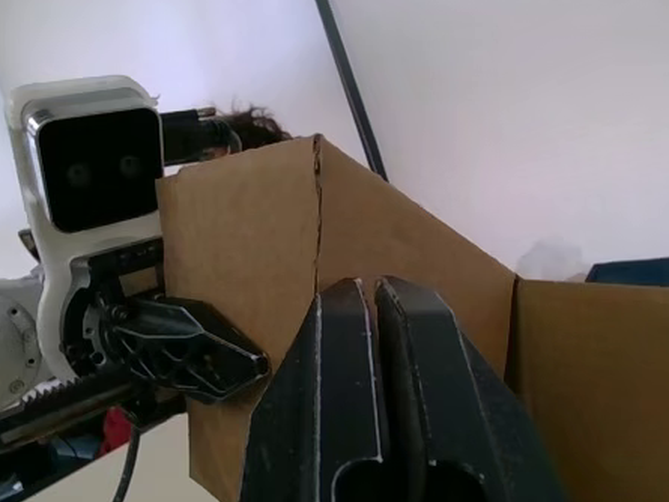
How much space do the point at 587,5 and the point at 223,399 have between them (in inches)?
33.54

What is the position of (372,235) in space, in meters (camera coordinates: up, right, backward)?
(0.003, 0.007, -0.117)

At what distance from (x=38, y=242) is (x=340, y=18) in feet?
2.952

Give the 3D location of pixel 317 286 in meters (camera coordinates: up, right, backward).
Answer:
(-0.007, -0.003, -0.108)

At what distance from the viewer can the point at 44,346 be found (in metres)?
0.196

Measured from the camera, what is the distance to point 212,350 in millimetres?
143

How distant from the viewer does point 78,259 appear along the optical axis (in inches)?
7.52

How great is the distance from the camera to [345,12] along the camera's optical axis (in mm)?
991

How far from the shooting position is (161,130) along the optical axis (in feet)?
0.665

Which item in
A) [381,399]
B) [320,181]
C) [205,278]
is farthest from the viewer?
[205,278]

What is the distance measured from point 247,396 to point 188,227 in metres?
0.052

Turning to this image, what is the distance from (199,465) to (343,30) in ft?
3.042

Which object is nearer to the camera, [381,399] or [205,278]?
[381,399]

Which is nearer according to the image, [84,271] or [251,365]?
[251,365]

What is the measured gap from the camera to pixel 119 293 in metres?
0.187

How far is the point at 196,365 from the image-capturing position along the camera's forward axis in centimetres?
15.1

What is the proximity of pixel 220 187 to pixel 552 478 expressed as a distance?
105mm

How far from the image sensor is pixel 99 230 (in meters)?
0.195

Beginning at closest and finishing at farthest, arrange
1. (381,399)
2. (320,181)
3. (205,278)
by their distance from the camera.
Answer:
(381,399)
(320,181)
(205,278)

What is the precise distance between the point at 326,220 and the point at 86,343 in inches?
4.94

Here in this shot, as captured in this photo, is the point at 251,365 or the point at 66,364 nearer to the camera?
the point at 251,365

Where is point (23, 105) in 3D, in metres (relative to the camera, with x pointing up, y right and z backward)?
(0.045, -0.097, -0.182)

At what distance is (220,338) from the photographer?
13.8 cm
